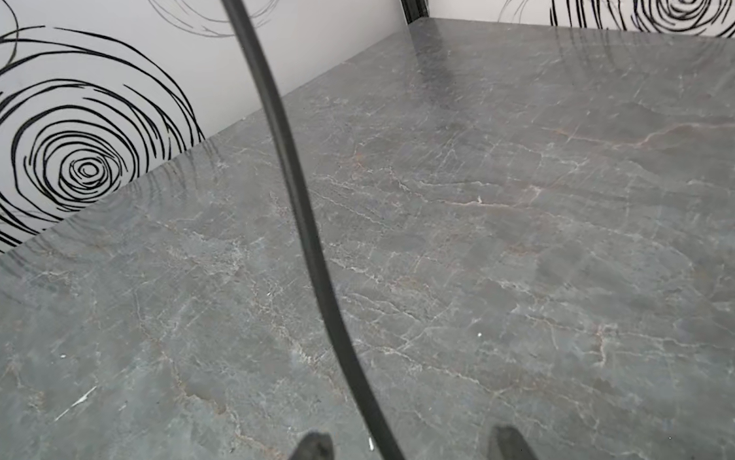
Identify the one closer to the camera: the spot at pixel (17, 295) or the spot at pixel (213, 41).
The spot at pixel (17, 295).
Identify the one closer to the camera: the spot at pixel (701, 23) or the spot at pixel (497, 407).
The spot at pixel (497, 407).
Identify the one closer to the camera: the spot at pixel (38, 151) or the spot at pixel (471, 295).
The spot at pixel (471, 295).
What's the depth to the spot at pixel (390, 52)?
I'd say 60.7cm.
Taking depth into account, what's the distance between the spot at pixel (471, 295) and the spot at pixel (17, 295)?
They're about 43.8cm apart.
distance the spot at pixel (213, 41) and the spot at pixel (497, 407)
Roughly 60.1cm in a straight line.
